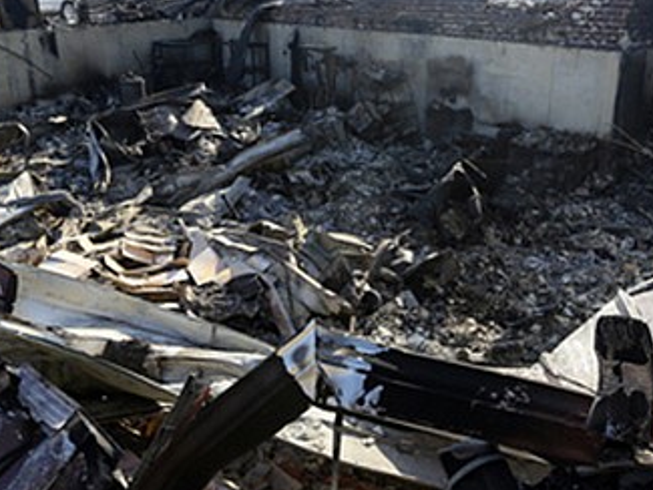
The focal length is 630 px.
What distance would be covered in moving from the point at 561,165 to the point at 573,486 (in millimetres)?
5343

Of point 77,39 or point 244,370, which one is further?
point 77,39

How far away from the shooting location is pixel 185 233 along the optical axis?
20.8ft

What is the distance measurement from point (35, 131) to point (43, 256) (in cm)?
537

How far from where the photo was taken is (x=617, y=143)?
24.9 feet

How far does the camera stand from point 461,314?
558cm

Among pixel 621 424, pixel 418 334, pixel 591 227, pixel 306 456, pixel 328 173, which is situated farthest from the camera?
pixel 328 173

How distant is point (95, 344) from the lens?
13.4ft

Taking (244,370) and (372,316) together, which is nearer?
(244,370)

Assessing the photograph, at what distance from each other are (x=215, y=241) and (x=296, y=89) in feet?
20.1

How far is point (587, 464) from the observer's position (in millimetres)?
2827

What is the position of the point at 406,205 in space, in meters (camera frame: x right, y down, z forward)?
(0.98, -0.48, 7.62)

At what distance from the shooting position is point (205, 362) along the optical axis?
13.2ft

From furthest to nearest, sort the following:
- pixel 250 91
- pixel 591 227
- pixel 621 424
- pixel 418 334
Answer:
pixel 250 91 → pixel 591 227 → pixel 418 334 → pixel 621 424

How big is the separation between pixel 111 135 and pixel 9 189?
76.2 inches

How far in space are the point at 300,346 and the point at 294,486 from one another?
1.18 meters

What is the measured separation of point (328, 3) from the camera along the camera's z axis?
38.2 ft

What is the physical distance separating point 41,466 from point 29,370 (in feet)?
1.85

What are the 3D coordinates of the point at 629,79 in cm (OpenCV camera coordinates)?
(368, -201, 746)

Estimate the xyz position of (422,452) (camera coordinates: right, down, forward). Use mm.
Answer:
(524, 1115, 3411)

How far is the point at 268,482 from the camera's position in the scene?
11.3ft

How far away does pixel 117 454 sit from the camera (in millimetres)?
3199

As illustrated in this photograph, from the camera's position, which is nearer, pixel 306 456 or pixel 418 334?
pixel 306 456
